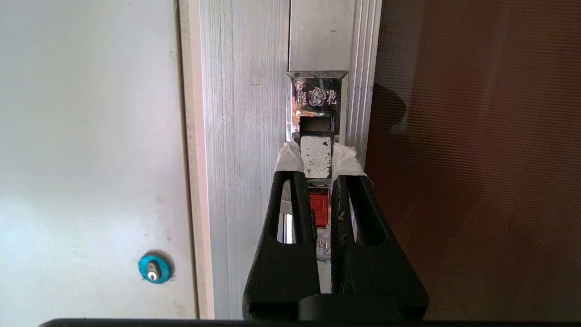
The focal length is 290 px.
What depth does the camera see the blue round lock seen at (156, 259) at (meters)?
Looks like 0.401 meters.
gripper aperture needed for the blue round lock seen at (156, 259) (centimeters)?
4.6 centimeters wide.
